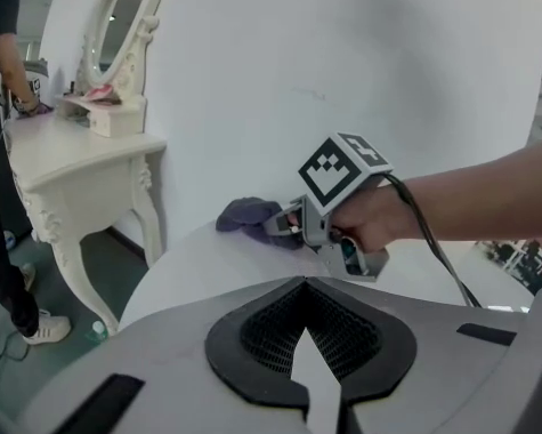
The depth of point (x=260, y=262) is 25.0 centimetres.
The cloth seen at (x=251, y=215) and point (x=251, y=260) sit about 7.7 centimetres from each other.
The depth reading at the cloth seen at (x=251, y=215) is 29.0 centimetres.
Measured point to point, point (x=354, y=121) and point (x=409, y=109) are 15.8 centimetres apart.
